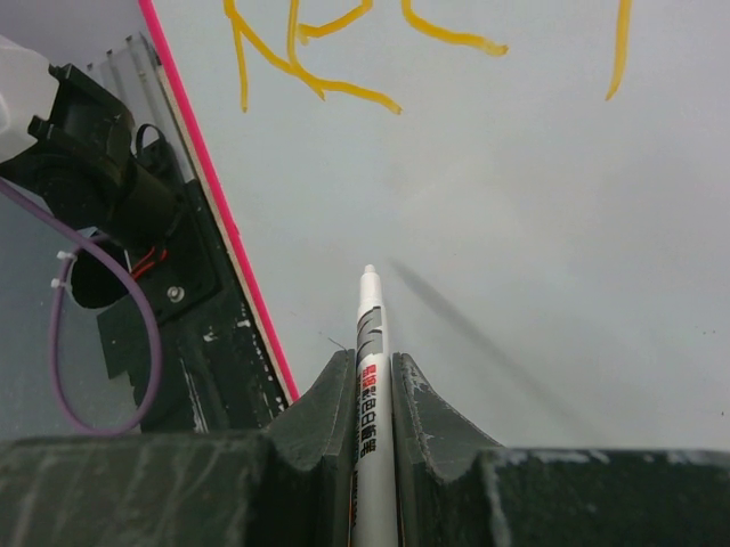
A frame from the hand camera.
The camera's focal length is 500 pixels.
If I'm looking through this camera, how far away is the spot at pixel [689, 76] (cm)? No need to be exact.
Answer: About 15cm from the camera.
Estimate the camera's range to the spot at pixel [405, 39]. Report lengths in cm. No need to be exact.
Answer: Depth: 17cm.
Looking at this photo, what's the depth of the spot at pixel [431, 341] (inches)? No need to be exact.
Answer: It's roughly 10in from the lens.
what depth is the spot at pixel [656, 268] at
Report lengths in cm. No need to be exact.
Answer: It's roughly 19cm from the lens.
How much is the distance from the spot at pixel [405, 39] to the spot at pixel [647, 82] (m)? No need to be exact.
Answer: About 0.08m.
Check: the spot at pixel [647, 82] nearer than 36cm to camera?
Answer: yes
